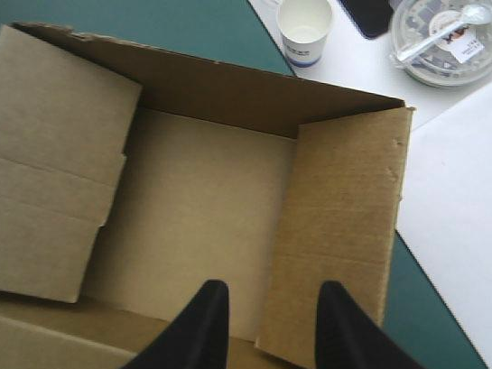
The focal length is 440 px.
Lining up the fingers on the paper cup at (305,26) means moving them 40 millimetres to the right and 73 millimetres up.
The distance from the camera to the paper cup at (305,26) is 502 millimetres.
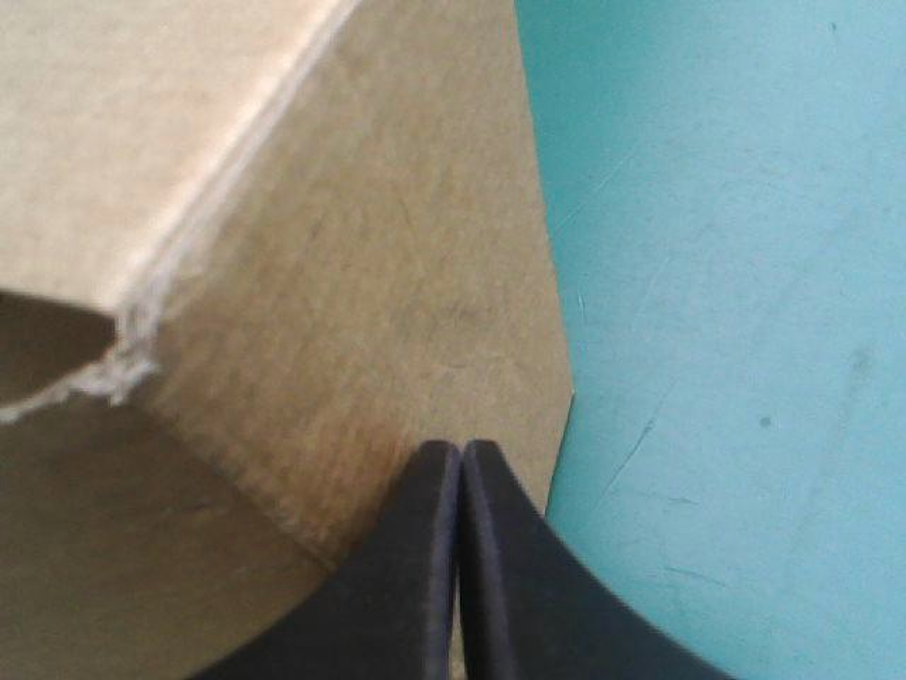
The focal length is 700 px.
Lining up the fingers on the teal-green cover at (708,213) means moving them 96 millimetres to the right and 12 millimetres up.
The distance from the camera to the teal-green cover at (708,213) is 269 millimetres.
